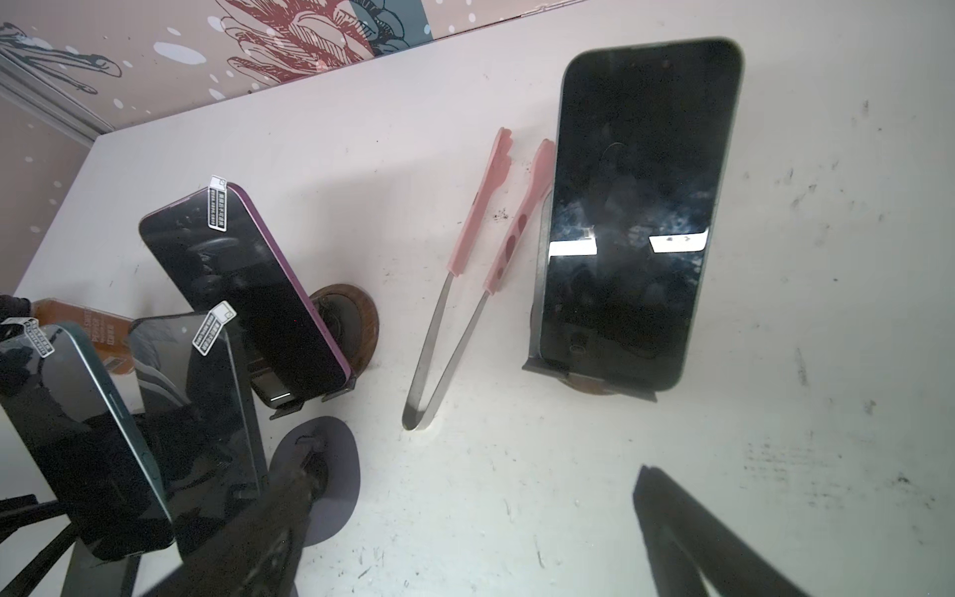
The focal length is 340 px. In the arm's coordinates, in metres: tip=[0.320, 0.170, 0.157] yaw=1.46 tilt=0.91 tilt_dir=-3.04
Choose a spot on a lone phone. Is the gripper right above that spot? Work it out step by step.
Lone phone: pixel (635, 207)
Where the gripper would land: (531, 464)
Offset right in the picture ≈ 0.068 m
Offset up in the picture ≈ 0.104 m
Picture right, in the arm's axes = (cos(yaw), sin(yaw)) = (cos(1.46), sin(1.46)) = (0.111, 0.994)
Picture up, in the arm's axes = (-sin(yaw), cos(yaw)) = (-0.994, 0.111)
Move = offset right × picture right + offset up × picture up = 0.068 × (0.111, 0.994) + 0.104 × (-0.994, 0.111) = (-0.096, 0.079) m
Target = tip + move = (0.320, 0.170) + (-0.096, 0.079) = (0.224, 0.249) m
Length of the move = √((-0.096)² + 0.079²) = 0.124 m
Lined up (within 0.02 m)? 0.124 ≥ 0.02, so no
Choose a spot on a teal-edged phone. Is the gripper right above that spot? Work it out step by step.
Teal-edged phone: pixel (77, 439)
Where the gripper would land: (531, 464)
Offset right in the picture ≈ -0.265 m
Offset up in the picture ≈ 0.017 m
Picture right, in the arm's axes = (cos(yaw), sin(yaw)) = (cos(1.46), sin(1.46)) = (0.111, 0.994)
Picture up, in the arm's axes = (-sin(yaw), cos(yaw)) = (-0.994, 0.111)
Move = offset right × picture right + offset up × picture up = -0.265 × (0.111, 0.994) + 0.017 × (-0.994, 0.111) = (-0.046, -0.262) m
Target = tip + move = (0.320, 0.170) + (-0.046, -0.262) = (0.274, -0.092) m
Length of the move = √((-0.046)² + (-0.262)²) = 0.266 m
Lined up (within 0.02 m)? 0.266 ≥ 0.02, so no
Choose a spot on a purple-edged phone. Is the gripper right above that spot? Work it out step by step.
Purple-edged phone: pixel (242, 279)
Where the gripper would land: (531, 464)
Offset right in the picture ≈ -0.163 m
Offset up in the picture ≈ 0.104 m
Picture right, in the arm's axes = (cos(yaw), sin(yaw)) = (cos(1.46), sin(1.46)) = (0.111, 0.994)
Picture up, in the arm's axes = (-sin(yaw), cos(yaw)) = (-0.994, 0.111)
Move = offset right × picture right + offset up × picture up = -0.163 × (0.111, 0.994) + 0.104 × (-0.994, 0.111) = (-0.121, -0.150) m
Target = tip + move = (0.320, 0.170) + (-0.121, -0.150) = (0.199, 0.020) m
Length of the move = √((-0.121)² + (-0.150)²) = 0.193 m
Lined up (within 0.02 m)? 0.193 ≥ 0.02, so no
